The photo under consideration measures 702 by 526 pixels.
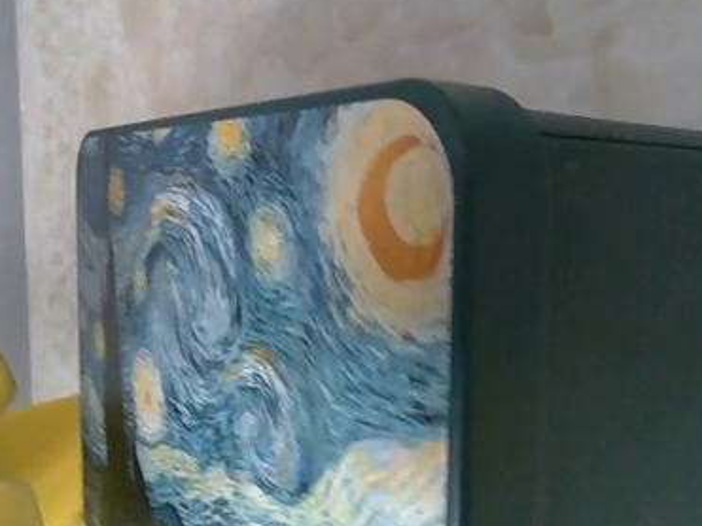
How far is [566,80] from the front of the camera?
16.9cm

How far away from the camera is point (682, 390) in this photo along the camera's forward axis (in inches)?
4.87

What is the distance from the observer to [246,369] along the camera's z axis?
5.65 inches

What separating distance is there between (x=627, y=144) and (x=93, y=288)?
0.535 feet

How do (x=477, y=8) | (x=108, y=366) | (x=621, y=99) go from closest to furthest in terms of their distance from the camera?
(x=621, y=99) < (x=477, y=8) < (x=108, y=366)

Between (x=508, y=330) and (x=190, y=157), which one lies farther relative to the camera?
(x=190, y=157)

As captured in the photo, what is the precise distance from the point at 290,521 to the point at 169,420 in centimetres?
5.6

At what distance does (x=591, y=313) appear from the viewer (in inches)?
4.19

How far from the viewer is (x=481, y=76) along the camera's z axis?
0.628 ft

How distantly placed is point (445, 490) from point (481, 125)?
0.048 metres

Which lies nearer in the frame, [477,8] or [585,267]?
[585,267]

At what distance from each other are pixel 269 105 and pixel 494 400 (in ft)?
0.217

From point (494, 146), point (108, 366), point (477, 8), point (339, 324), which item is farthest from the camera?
point (108, 366)

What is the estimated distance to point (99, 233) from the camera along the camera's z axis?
8.49 inches

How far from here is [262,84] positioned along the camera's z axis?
0.290m

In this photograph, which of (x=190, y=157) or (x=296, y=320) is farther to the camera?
(x=190, y=157)

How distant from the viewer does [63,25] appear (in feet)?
1.712

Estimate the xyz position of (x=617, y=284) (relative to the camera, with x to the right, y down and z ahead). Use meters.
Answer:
(0.040, 0.003, 0.109)

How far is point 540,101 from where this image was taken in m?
0.176

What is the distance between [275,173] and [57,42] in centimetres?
46.9

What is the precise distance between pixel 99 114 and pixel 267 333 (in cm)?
36.9

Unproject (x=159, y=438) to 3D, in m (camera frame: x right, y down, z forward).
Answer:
(-0.046, 0.042, 0.183)

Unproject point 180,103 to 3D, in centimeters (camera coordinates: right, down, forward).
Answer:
(-8.0, -7.6, 35.5)
